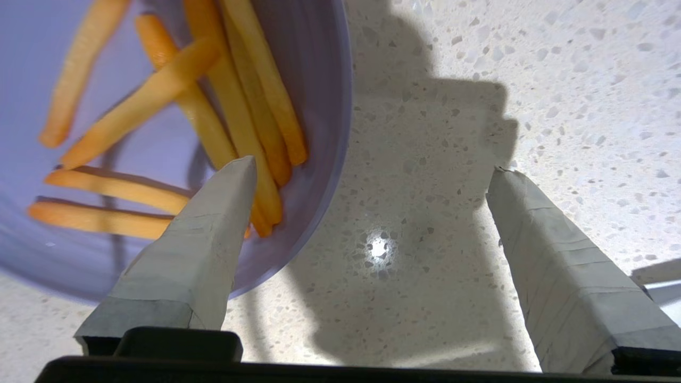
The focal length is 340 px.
How far into the scene is pixel <437, 141>, counting from the camera? -> The camera is 143 millimetres from pixel <437, 141>.
ok so pixel <582, 147> and pixel <238, 194>, which one is further away from the camera in this shot -> My answer is pixel <582, 147>.
Judging from the image, how far is pixel <437, 141> from pixel <238, 194>? -> Straight line: 84 millimetres.
Tell me how far into the scene pixel <304, 280> sits, measured from the camera. -> That's 181 millimetres.
What distance separates pixel <556, 73> from the camera? -> Approximately 128 millimetres.
